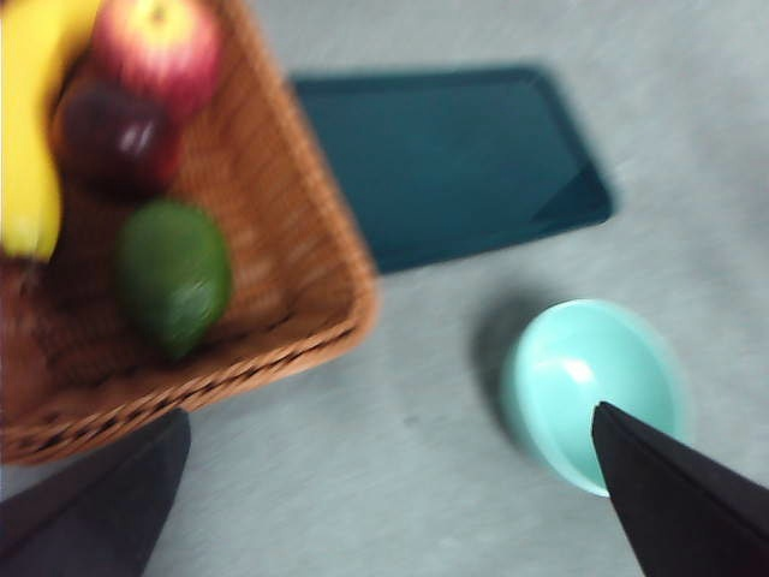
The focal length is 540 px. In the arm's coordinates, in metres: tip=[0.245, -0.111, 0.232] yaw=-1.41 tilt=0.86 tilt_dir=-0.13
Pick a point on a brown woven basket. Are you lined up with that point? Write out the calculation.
Brown woven basket: at (84, 381)
Spot straight below the gripper: (278, 502)
Offset right in the image: about -0.105 m
Offset up in the image: about 0.054 m
Image right, in the arm's axes = (cos(yaw), sin(yaw)) = (cos(-1.41), sin(-1.41)) = (0.160, -0.987)
Image up, in the arm's axes = (-sin(yaw), cos(yaw)) = (0.987, 0.160)
Move = offset right * image right + offset up * image up = -0.105 * (0.160, -0.987) + 0.054 * (0.987, 0.160) = (0.036, 0.112) m
New position = tip + move = (0.245, -0.111) + (0.036, 0.112) = (0.281, 0.001) m
Length of the move = sqrt(0.036^2 + 0.112^2) = 0.118 m
Lined up (within 0.02 m)? 0.118 >= 0.02, so no
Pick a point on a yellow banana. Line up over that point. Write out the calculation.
Yellow banana: at (46, 33)
Spot straight below the gripper: (278, 502)
Offset right in the image: about -0.156 m
Offset up in the image: about 0.232 m
Image right, in the arm's axes = (cos(yaw), sin(yaw)) = (cos(-1.41), sin(-1.41)) = (0.160, -0.987)
Image up, in the arm's axes = (-sin(yaw), cos(yaw)) = (0.987, 0.160)
Move = offset right * image right + offset up * image up = -0.156 * (0.160, -0.987) + 0.232 * (0.987, 0.160) = (0.204, 0.191) m
New position = tip + move = (0.245, -0.111) + (0.204, 0.191) = (0.449, 0.080) m
Length of the move = sqrt(0.204^2 + 0.191^2) = 0.279 m
Already lined up (within 0.02 m)? 0.279 >= 0.02, so no
